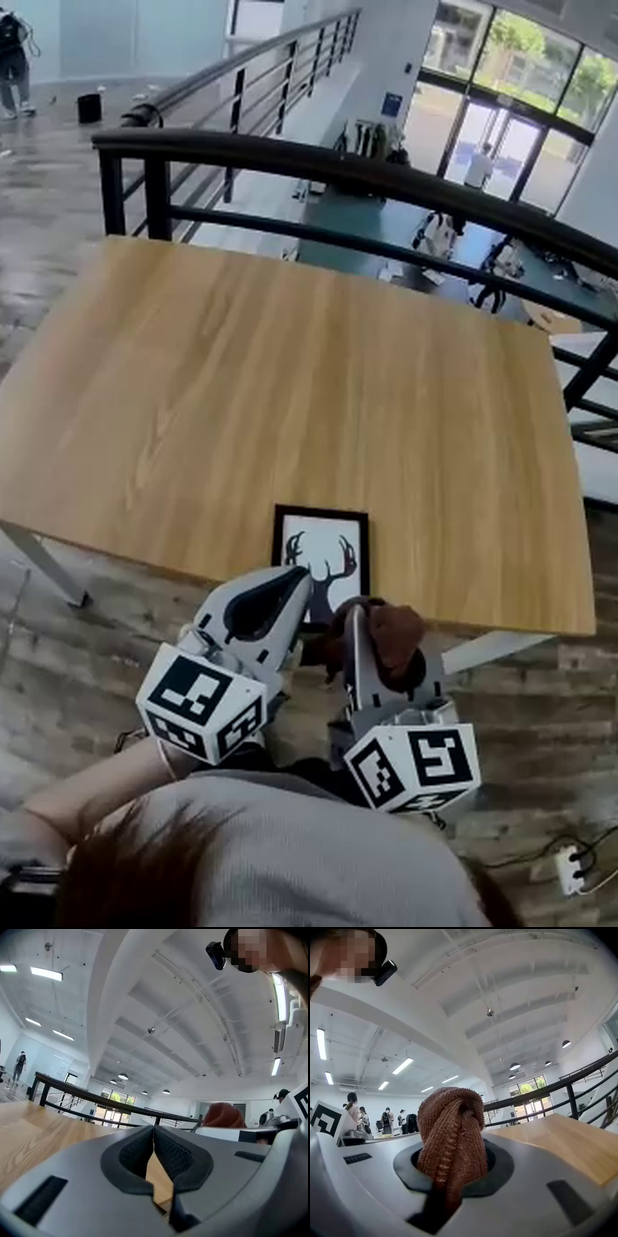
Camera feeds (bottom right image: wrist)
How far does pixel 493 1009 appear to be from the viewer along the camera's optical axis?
2532 mm

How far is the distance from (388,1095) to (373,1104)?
129.9 centimetres

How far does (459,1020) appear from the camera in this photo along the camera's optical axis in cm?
279.8

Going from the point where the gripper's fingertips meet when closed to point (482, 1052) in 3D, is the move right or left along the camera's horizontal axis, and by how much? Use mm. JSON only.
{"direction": "right", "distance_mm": 1036}

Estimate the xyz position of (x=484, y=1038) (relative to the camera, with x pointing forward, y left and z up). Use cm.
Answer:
(393.4, -94.8, 205.1)

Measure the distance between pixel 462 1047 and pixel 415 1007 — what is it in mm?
1833

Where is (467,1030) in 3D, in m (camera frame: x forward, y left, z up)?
(3.386, -0.162, 2.118)

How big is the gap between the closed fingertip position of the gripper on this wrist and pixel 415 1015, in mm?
1670

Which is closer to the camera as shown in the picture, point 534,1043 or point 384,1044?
point 384,1044

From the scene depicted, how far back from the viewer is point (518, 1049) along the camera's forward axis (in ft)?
16.149

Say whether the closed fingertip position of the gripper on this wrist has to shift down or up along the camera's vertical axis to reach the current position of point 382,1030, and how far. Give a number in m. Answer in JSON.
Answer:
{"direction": "up", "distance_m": 1.653}

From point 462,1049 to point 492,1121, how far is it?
3.238m

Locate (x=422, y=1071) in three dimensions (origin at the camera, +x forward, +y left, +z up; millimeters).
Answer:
(5136, 2480, 719)

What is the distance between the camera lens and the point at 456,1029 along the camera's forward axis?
2.907 metres

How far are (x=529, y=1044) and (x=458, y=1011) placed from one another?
4.444 metres

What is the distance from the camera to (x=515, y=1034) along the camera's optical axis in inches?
153.99

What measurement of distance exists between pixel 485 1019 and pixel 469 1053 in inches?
57.04

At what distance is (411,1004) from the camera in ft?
3.605

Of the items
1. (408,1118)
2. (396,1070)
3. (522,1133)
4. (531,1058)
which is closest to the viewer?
(522,1133)

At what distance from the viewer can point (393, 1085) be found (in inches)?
210.25

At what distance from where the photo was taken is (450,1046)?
6.578 feet

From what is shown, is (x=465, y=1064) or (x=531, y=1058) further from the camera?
(x=531, y=1058)

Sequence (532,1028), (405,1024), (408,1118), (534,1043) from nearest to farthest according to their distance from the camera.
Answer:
(405,1024) < (408,1118) < (532,1028) < (534,1043)

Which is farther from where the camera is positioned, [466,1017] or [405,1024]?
[466,1017]

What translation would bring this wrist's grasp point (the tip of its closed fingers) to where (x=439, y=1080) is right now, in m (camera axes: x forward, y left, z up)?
(6.497, 1.790, 0.212)

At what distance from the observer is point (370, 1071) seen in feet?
10.886

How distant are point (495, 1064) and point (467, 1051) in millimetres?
3561
